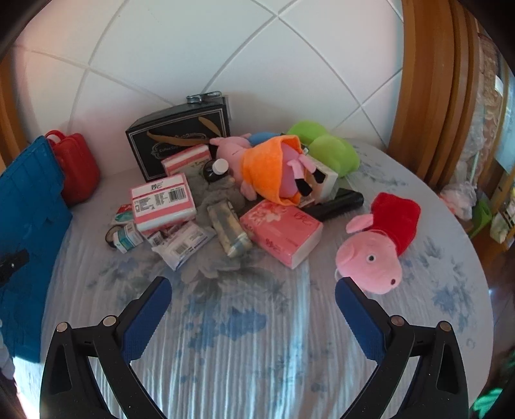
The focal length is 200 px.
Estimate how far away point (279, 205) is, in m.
0.342
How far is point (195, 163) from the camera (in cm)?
44.4
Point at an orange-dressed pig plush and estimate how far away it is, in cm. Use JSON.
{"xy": [270, 167], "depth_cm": 31.0}
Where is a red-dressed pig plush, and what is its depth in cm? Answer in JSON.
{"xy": [377, 248], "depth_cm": 23.3}
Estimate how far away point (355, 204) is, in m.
0.372
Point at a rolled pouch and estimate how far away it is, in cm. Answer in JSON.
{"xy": [229, 231], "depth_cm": 30.2}
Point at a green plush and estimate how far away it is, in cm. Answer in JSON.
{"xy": [325, 148], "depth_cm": 39.9}
